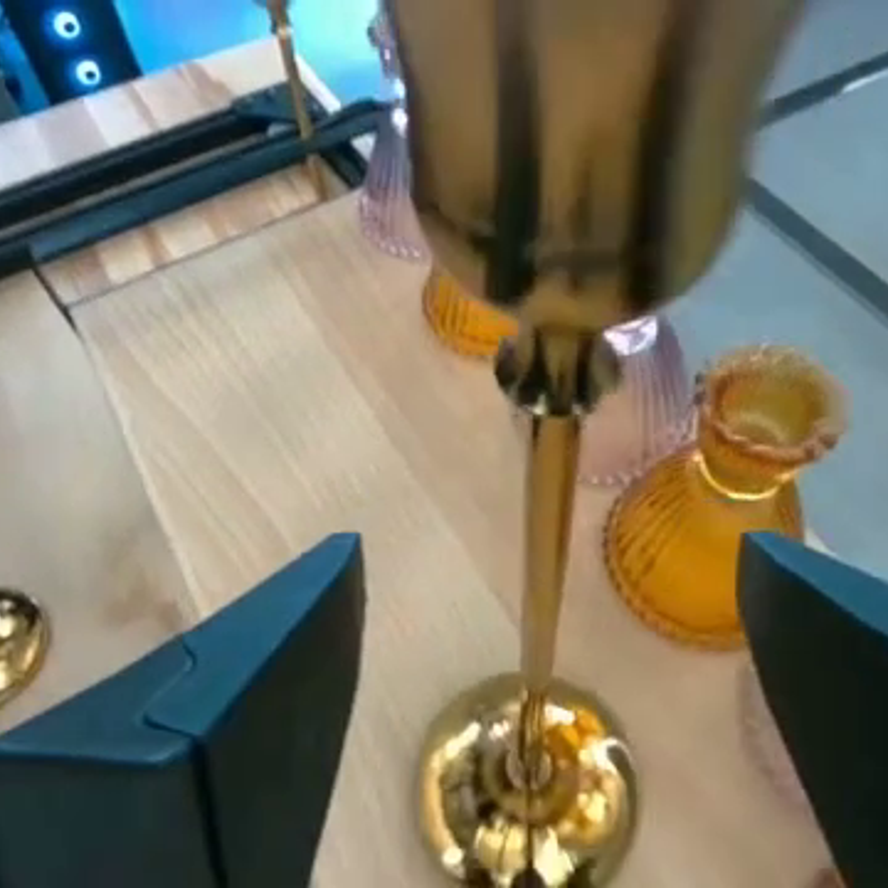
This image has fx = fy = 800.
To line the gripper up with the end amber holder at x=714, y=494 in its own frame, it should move 5.3 cm right and 4.1 cm down.
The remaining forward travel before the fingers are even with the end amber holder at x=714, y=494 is 11.8 cm.
